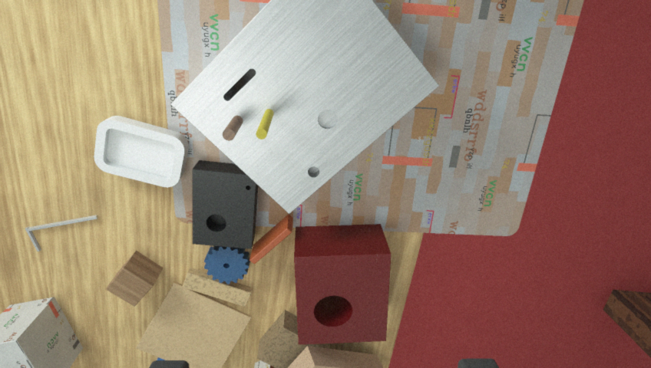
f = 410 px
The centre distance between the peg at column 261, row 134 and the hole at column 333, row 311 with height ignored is 8.7 inches.
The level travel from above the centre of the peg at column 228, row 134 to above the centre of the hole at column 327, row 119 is 3.1 inches.
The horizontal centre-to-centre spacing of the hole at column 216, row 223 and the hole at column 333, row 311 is 6.0 inches.
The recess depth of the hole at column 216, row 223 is 0.7 inches.
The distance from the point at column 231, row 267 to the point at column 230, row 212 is 3.0 inches.
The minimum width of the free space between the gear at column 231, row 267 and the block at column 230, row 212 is 0.3 inches.
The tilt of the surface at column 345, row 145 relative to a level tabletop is 0 deg.
